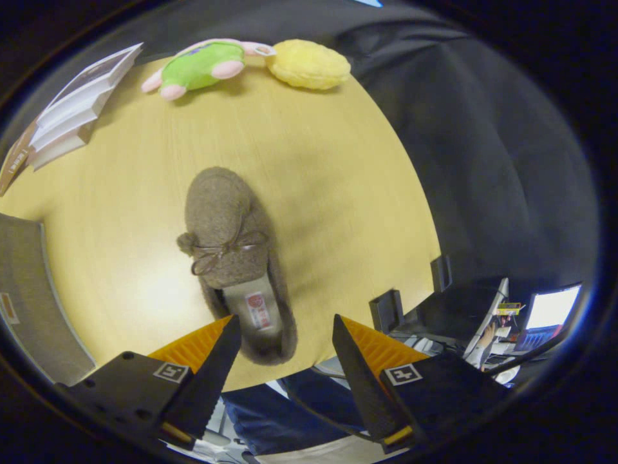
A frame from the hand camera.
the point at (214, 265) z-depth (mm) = 156
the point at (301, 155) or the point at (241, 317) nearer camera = point at (241, 317)
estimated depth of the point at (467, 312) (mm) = 799
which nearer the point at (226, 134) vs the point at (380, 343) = point at (380, 343)
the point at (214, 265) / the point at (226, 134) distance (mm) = 225
